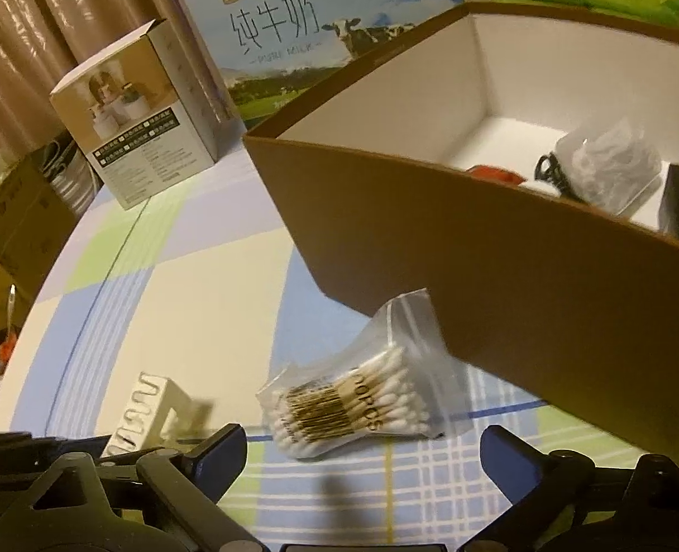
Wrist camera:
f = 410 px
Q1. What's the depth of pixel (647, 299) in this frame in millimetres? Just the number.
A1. 97

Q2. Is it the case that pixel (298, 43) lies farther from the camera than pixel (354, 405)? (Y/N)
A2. Y

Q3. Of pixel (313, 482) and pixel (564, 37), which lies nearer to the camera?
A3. pixel (313, 482)

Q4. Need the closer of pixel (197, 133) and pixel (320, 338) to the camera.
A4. pixel (320, 338)

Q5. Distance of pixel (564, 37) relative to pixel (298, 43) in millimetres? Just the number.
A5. 258

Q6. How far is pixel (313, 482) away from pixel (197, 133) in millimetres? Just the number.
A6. 391

